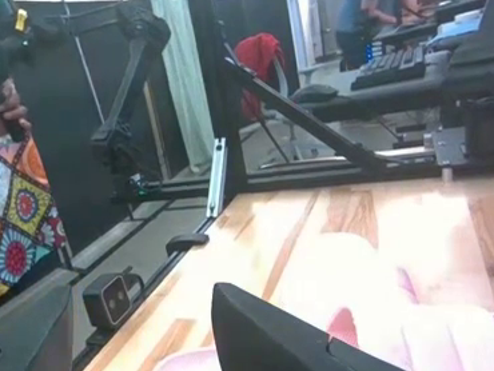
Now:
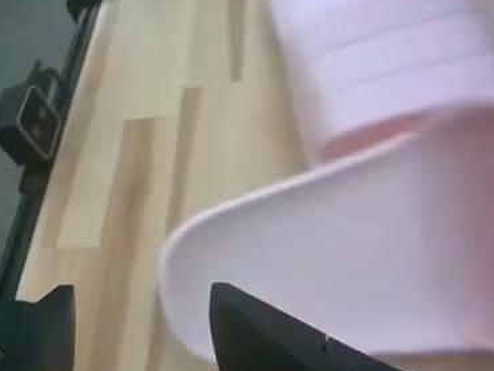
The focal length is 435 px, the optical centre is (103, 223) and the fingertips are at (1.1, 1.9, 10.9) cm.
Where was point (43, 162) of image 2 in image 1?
[110, 328]
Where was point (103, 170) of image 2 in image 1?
[147, 343]
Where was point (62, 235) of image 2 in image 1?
out of view
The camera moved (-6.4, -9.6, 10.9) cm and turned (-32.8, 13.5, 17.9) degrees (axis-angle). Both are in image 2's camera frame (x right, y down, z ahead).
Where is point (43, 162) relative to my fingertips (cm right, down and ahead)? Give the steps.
In image 1: (110, 328)
Lens distortion: small
With the camera's turn undone = (110, 328) rotated by (32.8, -13.5, -17.9) degrees = (-4, 83)
Shift in y = 83 - 162 = -79 px
Pixels from centre = 83 - 223 = -140 px
Depth = (focal length * move down - pixels from centre * move ahead) / shift = (435 * (-9.6) - (-140) * 10.9) / (-79) = (-4176 - (-1526)) / (-79) = -2650 / (-79) = 33.5 cm
Right of the camera = (x - centre x) * depth / focal length = (43 - 103) * 33.5 / 435 = -4.6 cm
Down from the camera = (y - centre y) * depth / focal length = (162 - 223) * 33.5 / 435 = -4.7 cm
Offset = (right, down, depth) - fingertips = (-4.6, -4.7, 33.5) - (1.1, 1.9, 10.9) = (-5.7, -6.6, 22.6) cm
If I closed now, would that point be between the fingertips? no
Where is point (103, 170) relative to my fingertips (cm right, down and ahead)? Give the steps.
In image 1: (147, 343)
Lens distortion: small
With the camera's turn undone = (147, 343) rotated by (32.8, -13.5, -17.9) degrees = (38, 87)
Shift in y = 87 - 170 = -83 px
Pixels from centre = 87 - 223 = -136 px
Depth = (focal length * move down - pixels from centre * move ahead) / shift = (435 * (-9.6) - (-136) * 10.9) / (-83) = (-4176 - (-1482.4)) / (-83) = -2693.6 / (-83) = 32.5 cm
Right of the camera = (x - centre x) * depth / focal length = (103 - 103) * 32.5 / 435 = 0.0 cm
Down from the camera = (y - centre y) * depth / focal length = (170 - 223) * 32.5 / 435 = -4.0 cm
Offset = (right, down, depth) - fingertips = (0.0, -4.0, 32.5) - (1.1, 1.9, 10.9) = (-1.1, -5.9, 21.6) cm
If I closed now, would that point be between the fingertips? no
